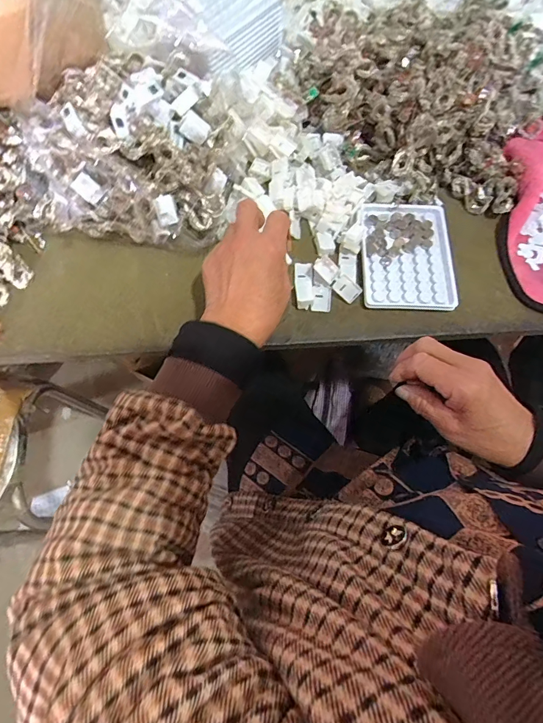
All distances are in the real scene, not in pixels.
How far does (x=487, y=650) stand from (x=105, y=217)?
17.56 inches

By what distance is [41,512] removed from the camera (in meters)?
0.979

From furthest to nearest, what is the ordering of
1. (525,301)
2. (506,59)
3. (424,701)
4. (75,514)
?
(506,59) > (525,301) > (75,514) > (424,701)

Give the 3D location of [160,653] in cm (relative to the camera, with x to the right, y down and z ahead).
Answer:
(-5.2, 13.6, 18.2)

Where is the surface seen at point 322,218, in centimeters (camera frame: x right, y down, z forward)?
(5.5, -15.4, 42.3)

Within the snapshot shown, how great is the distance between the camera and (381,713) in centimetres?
13.2

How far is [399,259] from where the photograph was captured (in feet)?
1.382

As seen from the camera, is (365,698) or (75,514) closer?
(365,698)

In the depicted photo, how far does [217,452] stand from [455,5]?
2.225 feet

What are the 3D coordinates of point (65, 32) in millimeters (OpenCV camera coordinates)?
(-190, -303, 361)

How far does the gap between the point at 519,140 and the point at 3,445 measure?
80.0 cm

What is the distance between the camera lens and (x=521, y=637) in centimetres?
12.7

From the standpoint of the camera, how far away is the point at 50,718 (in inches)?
6.95

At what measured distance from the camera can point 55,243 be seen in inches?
16.95

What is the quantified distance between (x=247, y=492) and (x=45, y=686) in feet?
0.977

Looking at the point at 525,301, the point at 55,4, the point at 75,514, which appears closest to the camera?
the point at 75,514

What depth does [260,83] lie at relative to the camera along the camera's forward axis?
0.451 m

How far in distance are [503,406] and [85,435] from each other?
1031mm

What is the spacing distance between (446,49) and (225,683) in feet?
1.967

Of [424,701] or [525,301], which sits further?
[525,301]

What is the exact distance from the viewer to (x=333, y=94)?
451mm

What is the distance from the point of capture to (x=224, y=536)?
40.2cm

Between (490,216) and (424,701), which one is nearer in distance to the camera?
(424,701)
